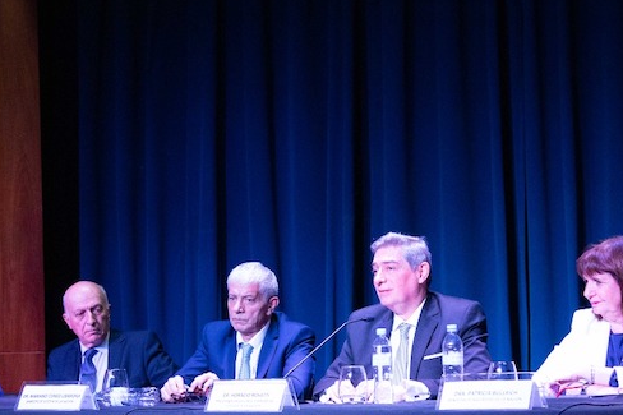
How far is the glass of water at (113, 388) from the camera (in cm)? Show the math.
Opposite edges: (114, 368), (114, 406)
Physical size ~ 11.4 cm
Size in the image = 406 - 368 = 38 px
Focal length ~ 1020 px
Depth = focal length * physical size / size in the image = 1020 * 11.4 / 38 = 306.0 cm
